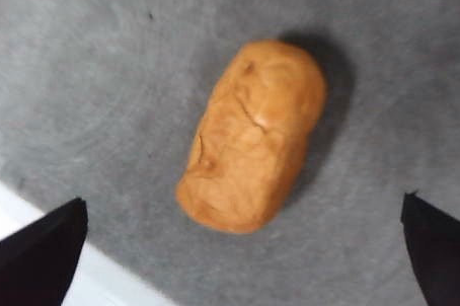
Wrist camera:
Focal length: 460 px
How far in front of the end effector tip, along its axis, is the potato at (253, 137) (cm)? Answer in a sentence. In the gripper's forward direction, the gap from the tips to the potato at (253, 137) measures 7.2 cm.
